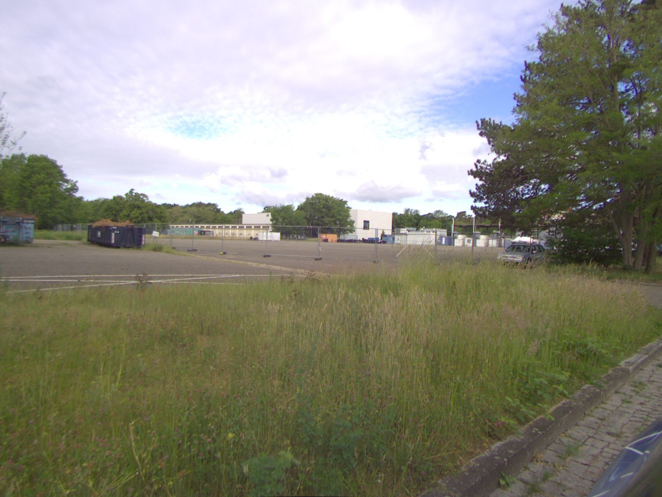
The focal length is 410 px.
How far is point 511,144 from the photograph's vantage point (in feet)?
90.1

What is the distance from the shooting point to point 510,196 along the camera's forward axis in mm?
28554

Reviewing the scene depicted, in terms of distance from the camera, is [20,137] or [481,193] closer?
[20,137]

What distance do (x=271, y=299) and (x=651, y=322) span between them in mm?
6546

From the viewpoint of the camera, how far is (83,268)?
11.9 metres

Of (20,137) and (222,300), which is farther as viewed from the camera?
(20,137)

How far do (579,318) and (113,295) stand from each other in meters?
7.08

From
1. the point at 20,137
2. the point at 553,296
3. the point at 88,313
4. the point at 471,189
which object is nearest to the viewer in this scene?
the point at 88,313

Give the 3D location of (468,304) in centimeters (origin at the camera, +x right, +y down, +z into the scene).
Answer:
(201, 79, 618)

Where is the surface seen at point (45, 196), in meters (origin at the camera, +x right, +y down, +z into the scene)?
(-45.86, -8.02, 63.30)

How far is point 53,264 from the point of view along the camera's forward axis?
1245cm

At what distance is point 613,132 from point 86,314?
72.6ft

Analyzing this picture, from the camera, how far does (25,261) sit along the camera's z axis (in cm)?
1319

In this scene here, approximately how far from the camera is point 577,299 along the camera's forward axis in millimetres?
6696

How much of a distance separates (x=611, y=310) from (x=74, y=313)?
7.73 m

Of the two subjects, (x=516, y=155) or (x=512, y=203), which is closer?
(x=516, y=155)

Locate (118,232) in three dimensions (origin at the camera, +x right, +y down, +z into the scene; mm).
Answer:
(-15293, -1088, 28756)

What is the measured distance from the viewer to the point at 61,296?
598 centimetres

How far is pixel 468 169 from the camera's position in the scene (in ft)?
98.3

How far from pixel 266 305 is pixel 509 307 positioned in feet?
11.6

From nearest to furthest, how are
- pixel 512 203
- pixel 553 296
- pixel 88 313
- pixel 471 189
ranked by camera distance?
pixel 88 313 → pixel 553 296 → pixel 512 203 → pixel 471 189

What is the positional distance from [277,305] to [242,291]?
119 cm

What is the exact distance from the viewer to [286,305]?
6304mm
